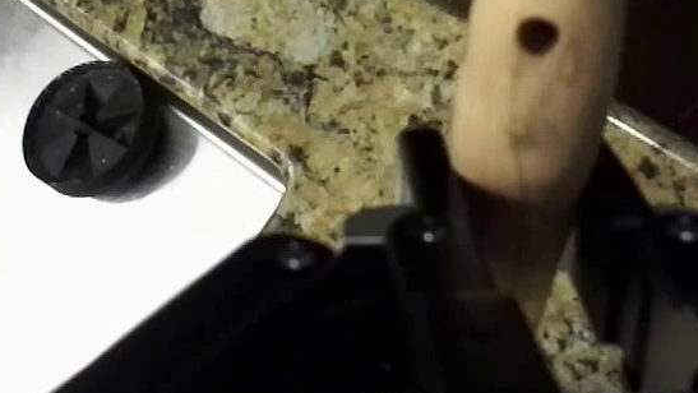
> Find the distance between the spot at pixel (37, 213) and the spot at pixel (507, 135). Measure in centimetres. Number only.
49.0
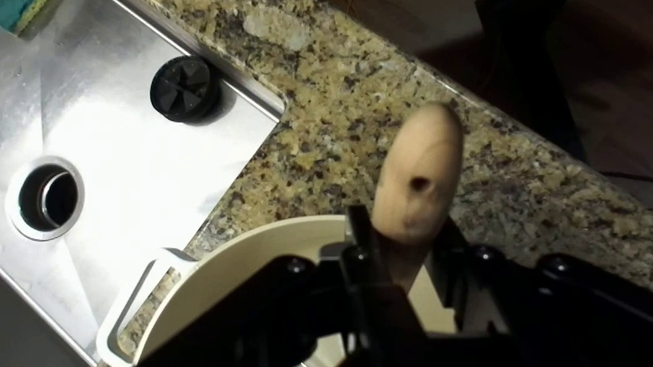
> Find the distance between the wooden spoon at (421, 158) and the spot at pixel (639, 31). Measure in centimetres. Number only.
132.0
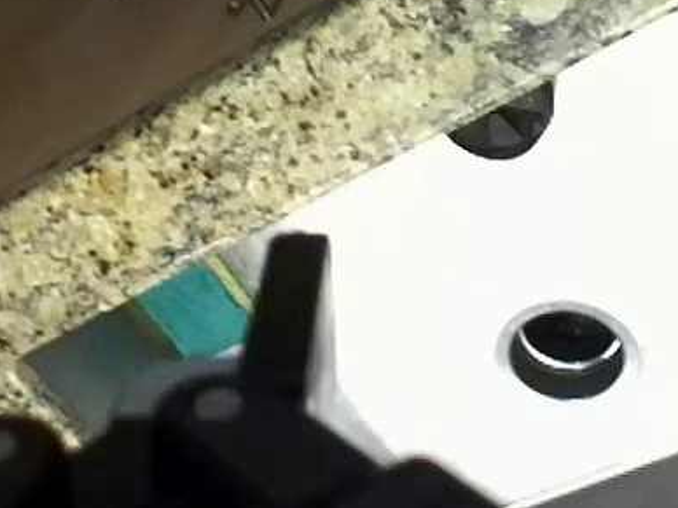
> Find the distance between the spot at pixel (2, 37) and the sink at (617, 171). Measure in centimetres. Number only.
78.3
